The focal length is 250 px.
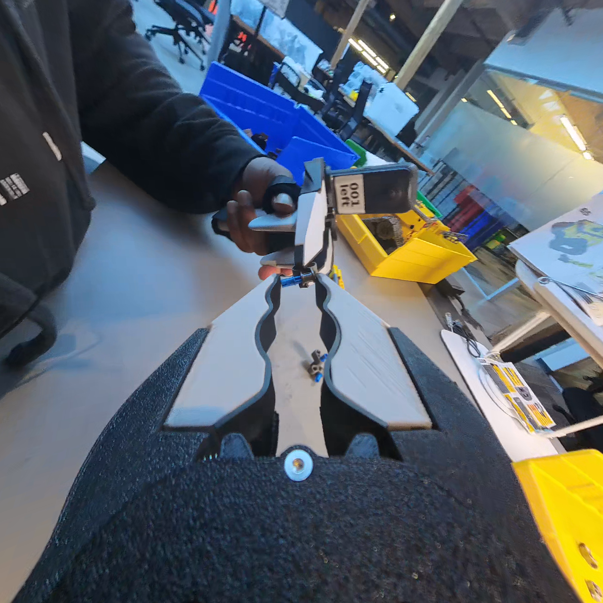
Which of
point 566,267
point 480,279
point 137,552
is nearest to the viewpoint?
point 137,552

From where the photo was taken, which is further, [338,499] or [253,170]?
[253,170]

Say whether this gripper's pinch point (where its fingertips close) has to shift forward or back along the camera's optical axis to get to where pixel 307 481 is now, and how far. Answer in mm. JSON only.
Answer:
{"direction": "back", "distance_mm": 102}

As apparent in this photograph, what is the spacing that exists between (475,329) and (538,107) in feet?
18.468

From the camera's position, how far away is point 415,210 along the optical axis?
0.474m

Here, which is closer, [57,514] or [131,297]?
[57,514]

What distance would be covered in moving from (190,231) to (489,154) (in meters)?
5.762

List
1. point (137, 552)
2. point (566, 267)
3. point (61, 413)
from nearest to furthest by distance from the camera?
point (137, 552)
point (61, 413)
point (566, 267)

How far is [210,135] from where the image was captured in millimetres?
287

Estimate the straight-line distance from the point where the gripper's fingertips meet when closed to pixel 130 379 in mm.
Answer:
134

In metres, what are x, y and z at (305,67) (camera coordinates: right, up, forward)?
(0.031, 2.037, 2.201)

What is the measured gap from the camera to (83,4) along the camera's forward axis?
0.705 feet

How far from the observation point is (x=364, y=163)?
734 millimetres

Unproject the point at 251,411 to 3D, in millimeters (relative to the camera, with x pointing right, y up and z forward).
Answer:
(-13, -30, 68)

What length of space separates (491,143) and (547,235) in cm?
548.4

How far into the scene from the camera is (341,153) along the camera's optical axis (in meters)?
0.530

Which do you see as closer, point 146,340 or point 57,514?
point 57,514

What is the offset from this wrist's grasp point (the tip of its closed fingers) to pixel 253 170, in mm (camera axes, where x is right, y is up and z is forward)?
(-52, 126, 119)

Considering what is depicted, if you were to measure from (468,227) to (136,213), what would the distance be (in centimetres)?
541.1

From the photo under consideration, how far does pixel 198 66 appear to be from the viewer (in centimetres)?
331.4

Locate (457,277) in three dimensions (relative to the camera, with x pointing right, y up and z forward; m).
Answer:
(2.177, 0.340, 3.539)

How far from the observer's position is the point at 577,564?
27.4 cm

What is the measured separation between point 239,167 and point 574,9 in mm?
6389

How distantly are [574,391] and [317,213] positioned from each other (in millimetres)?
2219

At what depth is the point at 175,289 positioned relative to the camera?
0.233 m

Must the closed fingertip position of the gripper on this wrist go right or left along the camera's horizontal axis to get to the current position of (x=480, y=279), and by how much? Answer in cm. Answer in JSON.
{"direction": "right", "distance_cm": 292.8}

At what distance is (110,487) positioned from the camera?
0.169 ft
